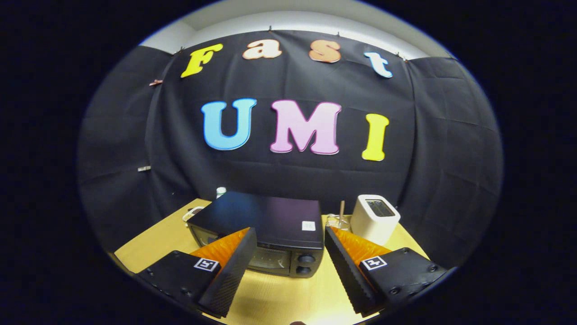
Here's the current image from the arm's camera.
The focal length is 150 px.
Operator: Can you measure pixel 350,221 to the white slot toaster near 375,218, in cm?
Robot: 18.7 cm
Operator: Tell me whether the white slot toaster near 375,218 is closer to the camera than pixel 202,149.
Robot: yes
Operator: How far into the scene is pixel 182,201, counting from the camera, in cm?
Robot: 74.3 cm
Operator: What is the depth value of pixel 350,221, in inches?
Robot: 21.9 in
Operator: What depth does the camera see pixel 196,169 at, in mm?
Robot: 752 mm
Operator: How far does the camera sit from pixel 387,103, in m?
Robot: 0.762 m
